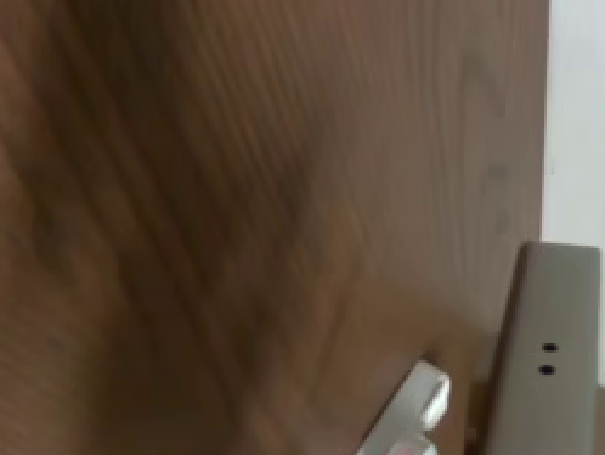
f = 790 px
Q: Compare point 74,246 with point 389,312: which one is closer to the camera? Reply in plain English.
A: Point 74,246.
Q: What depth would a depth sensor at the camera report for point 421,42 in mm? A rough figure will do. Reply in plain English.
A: It's 422 mm away.
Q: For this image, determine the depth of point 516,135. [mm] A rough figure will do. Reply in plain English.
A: About 609 mm.
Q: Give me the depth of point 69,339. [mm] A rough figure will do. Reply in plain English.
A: 313 mm from the camera.
